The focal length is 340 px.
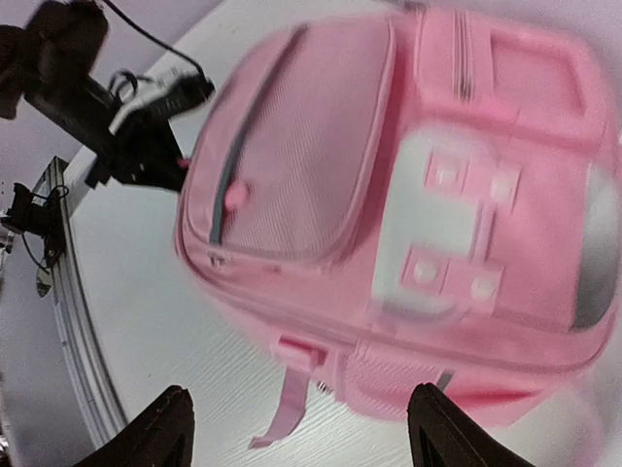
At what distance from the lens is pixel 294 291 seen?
202 mm

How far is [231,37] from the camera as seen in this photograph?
54.8cm

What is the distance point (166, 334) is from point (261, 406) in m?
0.16

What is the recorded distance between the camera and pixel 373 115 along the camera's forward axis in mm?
202

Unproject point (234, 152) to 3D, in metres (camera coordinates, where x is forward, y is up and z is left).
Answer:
(0.233, 0.059, 0.050)

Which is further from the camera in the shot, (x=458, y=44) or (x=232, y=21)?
(x=232, y=21)

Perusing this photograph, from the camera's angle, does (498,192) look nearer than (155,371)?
Yes

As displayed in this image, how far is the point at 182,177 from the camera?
310 millimetres

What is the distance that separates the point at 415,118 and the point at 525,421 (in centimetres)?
27.6

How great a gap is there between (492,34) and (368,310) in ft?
0.71

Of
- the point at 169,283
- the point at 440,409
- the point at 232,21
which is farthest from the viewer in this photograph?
the point at 232,21

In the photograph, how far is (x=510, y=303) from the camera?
0.511 feet

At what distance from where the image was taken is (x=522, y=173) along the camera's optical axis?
17.0cm

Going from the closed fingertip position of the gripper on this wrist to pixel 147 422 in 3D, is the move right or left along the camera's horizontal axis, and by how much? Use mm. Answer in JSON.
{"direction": "left", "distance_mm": 42}

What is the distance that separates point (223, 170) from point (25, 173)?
0.78m

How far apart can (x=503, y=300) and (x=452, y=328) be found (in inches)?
1.28

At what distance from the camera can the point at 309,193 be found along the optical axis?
0.20 m

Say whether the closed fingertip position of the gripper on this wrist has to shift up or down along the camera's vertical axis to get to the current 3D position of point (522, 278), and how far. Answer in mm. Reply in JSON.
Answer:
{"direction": "up", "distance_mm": 27}

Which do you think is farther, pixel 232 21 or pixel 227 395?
pixel 232 21

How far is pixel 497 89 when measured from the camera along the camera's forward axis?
7.05 inches

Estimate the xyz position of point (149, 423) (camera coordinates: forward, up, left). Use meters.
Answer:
(0.069, -0.048, 0.039)

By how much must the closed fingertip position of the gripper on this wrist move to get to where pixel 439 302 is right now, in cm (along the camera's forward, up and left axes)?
(7.3, 1.5, -7.0)

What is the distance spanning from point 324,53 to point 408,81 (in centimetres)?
7.4

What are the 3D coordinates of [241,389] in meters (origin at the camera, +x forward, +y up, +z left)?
(0.341, -0.172, 0.069)

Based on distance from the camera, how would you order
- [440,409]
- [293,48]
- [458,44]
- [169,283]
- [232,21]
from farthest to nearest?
[232,21] > [169,283] > [293,48] > [458,44] > [440,409]

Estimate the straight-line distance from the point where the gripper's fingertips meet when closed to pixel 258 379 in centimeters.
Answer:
27.0

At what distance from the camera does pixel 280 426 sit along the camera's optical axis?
31.2cm
